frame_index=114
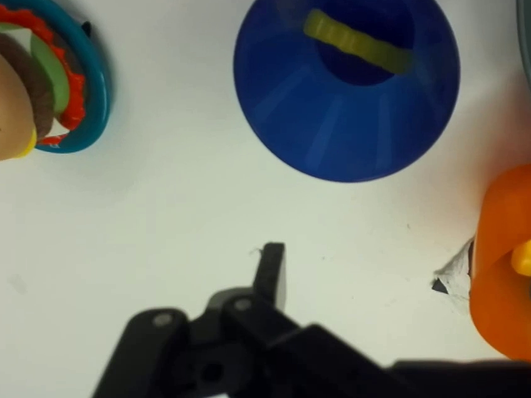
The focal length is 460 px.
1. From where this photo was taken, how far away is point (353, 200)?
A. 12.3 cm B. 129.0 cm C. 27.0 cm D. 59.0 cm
C
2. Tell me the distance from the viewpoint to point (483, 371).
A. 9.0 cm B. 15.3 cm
A
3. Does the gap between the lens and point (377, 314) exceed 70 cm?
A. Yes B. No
B
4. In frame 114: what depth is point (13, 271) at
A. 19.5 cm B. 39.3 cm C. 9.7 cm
B
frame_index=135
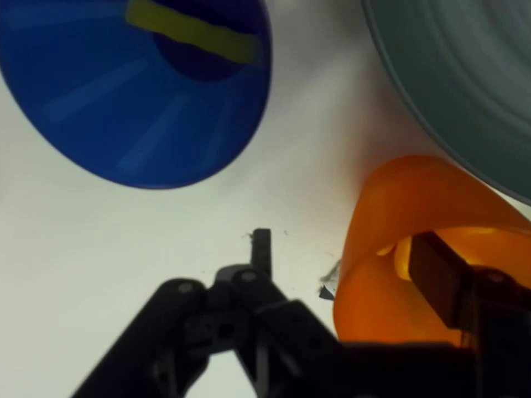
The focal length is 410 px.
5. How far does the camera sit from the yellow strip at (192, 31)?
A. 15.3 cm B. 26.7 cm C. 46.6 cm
A
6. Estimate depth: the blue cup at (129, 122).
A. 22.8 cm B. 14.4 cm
B
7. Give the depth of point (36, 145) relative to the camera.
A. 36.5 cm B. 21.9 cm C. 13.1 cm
B
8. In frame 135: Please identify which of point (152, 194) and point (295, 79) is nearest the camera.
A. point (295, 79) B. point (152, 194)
A
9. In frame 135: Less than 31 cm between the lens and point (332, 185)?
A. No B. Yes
B
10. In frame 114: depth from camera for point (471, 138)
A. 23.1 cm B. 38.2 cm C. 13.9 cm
A
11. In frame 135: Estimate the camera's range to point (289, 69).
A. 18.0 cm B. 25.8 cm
A
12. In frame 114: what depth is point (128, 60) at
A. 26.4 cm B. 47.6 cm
A
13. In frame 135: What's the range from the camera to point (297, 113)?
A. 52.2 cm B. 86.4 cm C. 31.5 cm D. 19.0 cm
D
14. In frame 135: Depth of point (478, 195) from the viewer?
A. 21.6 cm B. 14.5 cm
B
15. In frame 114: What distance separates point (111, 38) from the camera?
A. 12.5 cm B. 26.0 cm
B
